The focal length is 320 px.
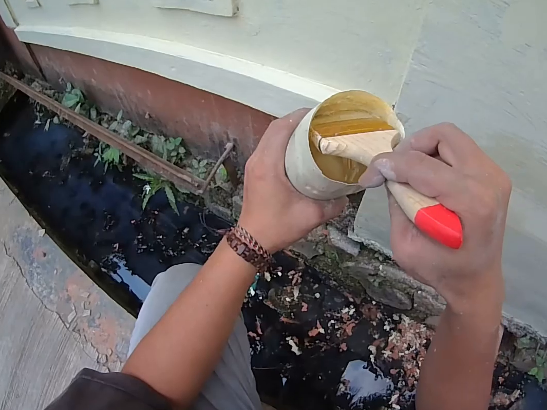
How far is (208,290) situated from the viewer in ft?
0.914

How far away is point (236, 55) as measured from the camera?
1.778 feet

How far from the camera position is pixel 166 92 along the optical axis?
0.761 m

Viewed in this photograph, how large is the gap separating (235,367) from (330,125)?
291 mm

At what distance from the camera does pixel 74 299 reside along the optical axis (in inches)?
27.04

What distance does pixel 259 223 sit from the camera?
0.923 feet

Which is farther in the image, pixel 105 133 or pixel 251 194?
pixel 105 133

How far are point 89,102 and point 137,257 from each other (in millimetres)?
708

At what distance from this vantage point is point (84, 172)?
127.8cm

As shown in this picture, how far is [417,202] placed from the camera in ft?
0.517

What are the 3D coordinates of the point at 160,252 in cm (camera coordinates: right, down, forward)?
(-40.1, 16.5, 106.1)

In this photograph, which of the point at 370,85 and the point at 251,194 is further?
the point at 370,85

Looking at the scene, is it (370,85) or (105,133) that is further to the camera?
(105,133)

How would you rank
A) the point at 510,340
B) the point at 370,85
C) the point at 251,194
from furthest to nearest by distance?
the point at 510,340
the point at 370,85
the point at 251,194

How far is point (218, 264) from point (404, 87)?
1.052 feet

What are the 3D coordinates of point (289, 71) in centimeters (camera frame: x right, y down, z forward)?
(2.4, -22.6, 50.2)

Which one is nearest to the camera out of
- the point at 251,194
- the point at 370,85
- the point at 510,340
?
the point at 251,194

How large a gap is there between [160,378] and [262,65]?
495 millimetres

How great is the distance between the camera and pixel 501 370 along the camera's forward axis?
76.0 cm

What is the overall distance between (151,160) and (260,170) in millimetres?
632

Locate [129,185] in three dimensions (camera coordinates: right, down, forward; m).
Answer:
(-0.601, -0.086, 1.227)

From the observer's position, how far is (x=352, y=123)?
0.246 meters

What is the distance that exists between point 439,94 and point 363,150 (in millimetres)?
227
